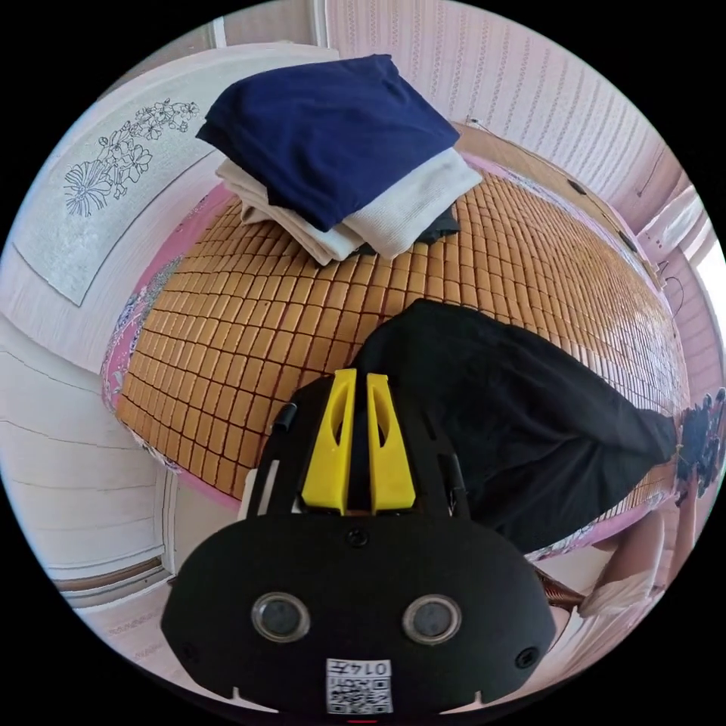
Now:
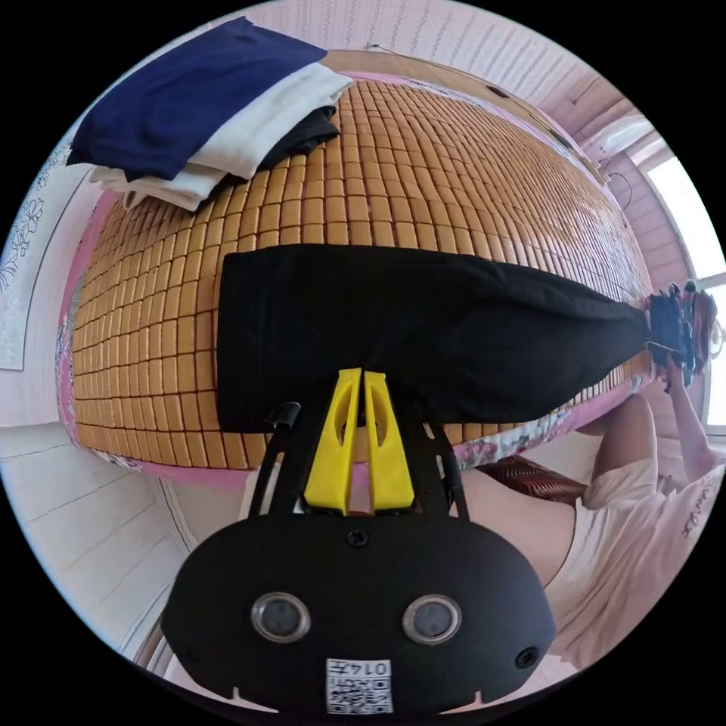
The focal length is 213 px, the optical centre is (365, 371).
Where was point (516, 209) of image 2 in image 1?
[589, 335]
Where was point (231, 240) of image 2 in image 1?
[354, 311]
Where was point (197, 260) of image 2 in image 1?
[315, 315]
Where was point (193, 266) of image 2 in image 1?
[310, 320]
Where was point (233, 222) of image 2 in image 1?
[358, 293]
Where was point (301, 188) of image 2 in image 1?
[424, 282]
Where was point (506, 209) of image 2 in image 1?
[581, 336]
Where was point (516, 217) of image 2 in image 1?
[589, 344]
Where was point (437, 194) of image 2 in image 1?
[532, 317]
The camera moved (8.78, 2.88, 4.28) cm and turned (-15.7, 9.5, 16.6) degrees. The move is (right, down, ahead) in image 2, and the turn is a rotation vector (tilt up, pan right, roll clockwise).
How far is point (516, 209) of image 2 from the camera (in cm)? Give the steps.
Match in image 1: (589, 335)
Lens distortion: too large to triangulate
Depth ~ 30.4 cm
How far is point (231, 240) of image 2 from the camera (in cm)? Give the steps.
Match in image 1: (354, 311)
Lens distortion: too large to triangulate
Depth ~ 23.9 cm
